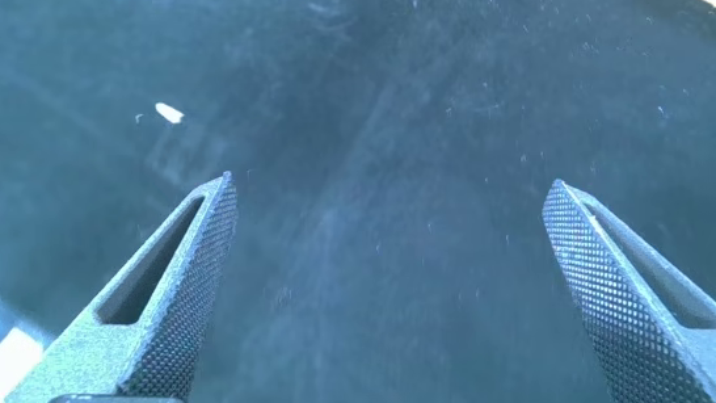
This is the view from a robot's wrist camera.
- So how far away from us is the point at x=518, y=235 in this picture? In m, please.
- 0.302 m
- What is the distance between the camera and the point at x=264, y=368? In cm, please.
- 31.0 cm
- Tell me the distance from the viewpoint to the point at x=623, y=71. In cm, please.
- 30.5 cm
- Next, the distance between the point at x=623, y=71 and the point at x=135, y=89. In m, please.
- 0.363 m
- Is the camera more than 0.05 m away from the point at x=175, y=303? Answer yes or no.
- Yes
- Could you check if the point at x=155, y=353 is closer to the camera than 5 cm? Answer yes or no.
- No
